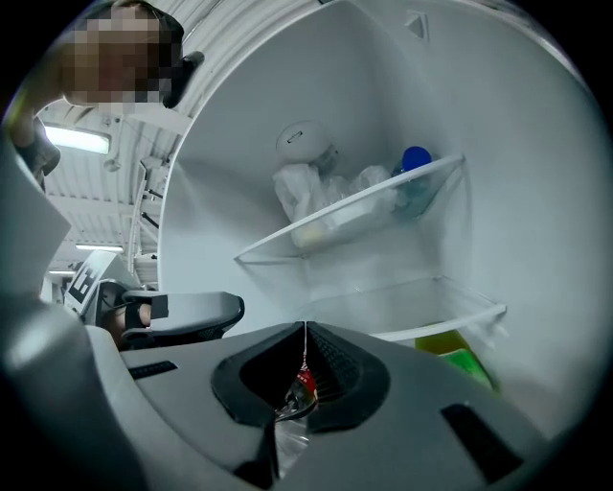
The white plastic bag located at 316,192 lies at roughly thirty-two centimetres from the camera.
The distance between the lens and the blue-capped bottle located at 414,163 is sixteen centimetres.
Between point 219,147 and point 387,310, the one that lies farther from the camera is point 387,310.
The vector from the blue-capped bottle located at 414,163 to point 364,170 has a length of nine centimetres.
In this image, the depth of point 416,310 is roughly thirty-three centimetres.
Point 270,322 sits thirty-three centimetres from the camera.
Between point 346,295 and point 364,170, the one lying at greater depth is point 346,295.
